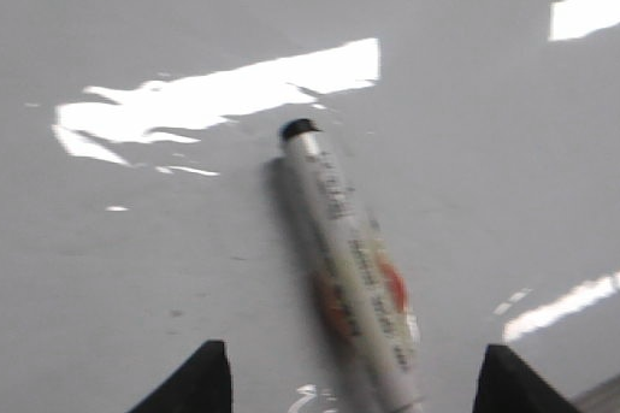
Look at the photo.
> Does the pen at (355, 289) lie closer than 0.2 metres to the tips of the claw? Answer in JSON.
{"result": true}
